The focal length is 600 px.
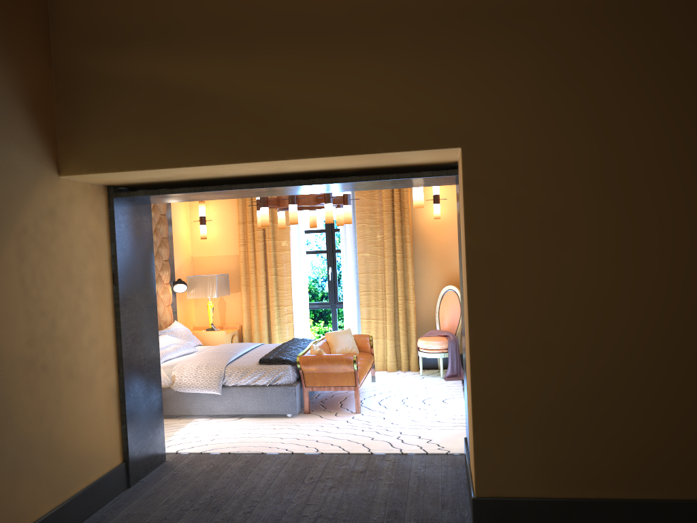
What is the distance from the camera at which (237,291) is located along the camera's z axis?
866 centimetres

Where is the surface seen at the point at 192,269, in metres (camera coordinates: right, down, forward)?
(-2.25, -0.07, 8.74)

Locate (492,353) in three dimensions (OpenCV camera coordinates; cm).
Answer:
(82, 45, 344)

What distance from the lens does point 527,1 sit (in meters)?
3.33

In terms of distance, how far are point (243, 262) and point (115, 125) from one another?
188 inches

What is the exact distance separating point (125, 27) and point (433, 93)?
1925 mm

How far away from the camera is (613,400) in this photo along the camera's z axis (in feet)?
11.0

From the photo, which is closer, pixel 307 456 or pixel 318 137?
pixel 318 137

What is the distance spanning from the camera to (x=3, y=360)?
10.6 ft

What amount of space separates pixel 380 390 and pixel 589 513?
12.6 feet

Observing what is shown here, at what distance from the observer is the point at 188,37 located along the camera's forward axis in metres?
3.63

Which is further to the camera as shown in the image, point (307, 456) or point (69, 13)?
point (307, 456)

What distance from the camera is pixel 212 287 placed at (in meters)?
7.98

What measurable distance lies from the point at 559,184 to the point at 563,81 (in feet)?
1.86

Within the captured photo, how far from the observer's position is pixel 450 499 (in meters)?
3.94

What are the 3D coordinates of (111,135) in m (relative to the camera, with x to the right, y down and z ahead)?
(-1.46, -0.86, 3.73)

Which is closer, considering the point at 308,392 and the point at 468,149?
the point at 468,149

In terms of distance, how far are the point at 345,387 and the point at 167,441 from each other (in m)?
1.77

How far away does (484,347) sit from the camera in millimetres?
3441

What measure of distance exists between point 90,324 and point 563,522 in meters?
3.20

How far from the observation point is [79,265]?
396 cm

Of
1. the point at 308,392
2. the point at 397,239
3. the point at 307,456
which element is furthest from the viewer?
the point at 397,239

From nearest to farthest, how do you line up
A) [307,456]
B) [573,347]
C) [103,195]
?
1. [573,347]
2. [103,195]
3. [307,456]
